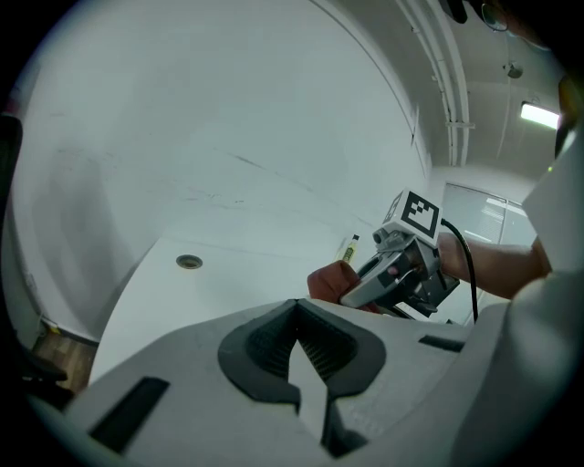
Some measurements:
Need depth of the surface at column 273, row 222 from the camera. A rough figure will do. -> About 526 millimeters.
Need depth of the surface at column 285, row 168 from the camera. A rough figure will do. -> About 475 millimeters.
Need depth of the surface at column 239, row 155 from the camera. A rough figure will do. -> About 384 millimeters.
